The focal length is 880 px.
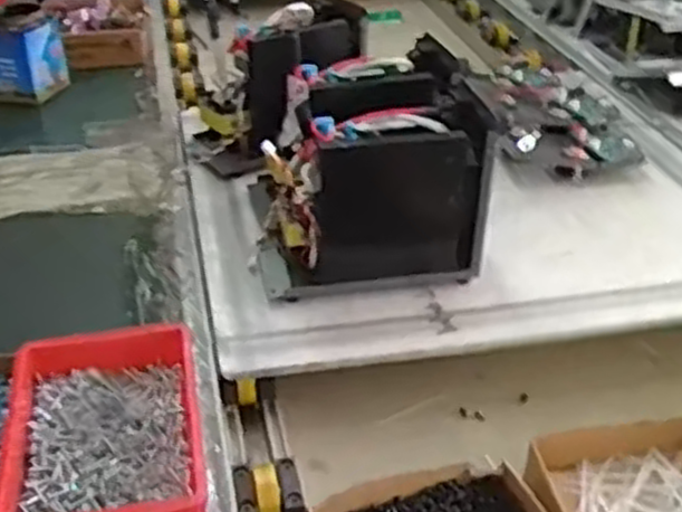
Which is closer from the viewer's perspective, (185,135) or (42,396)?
(42,396)

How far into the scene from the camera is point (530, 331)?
2.641 ft

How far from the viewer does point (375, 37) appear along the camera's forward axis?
71.30 inches

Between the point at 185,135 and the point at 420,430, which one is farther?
the point at 185,135

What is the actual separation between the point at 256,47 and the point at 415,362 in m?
0.431

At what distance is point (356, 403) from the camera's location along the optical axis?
0.805m

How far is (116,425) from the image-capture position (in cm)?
64.9

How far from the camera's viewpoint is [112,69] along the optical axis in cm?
143.3

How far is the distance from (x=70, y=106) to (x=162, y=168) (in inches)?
12.96

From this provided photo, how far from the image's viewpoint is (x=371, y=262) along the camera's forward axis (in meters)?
0.856

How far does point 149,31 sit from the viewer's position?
145.1 cm

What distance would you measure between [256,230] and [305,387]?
215 mm

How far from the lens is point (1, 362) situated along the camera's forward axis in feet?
2.288

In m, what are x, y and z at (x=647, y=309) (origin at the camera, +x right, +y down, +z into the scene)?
(0.282, 0.049, 0.816)

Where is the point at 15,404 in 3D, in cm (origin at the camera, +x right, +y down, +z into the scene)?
(-24.7, 11.2, 65.7)

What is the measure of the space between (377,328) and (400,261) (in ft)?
0.271

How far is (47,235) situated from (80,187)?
0.086 m

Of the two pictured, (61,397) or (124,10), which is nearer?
(61,397)

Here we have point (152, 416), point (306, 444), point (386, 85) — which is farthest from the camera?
point (386, 85)

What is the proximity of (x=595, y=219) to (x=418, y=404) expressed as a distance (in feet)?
1.009

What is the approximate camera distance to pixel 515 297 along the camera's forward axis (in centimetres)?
85.9

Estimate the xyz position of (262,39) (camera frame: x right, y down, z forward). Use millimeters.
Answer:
(-90, -248, 1029)

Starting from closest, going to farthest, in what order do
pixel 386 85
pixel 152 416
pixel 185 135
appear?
pixel 152 416, pixel 386 85, pixel 185 135
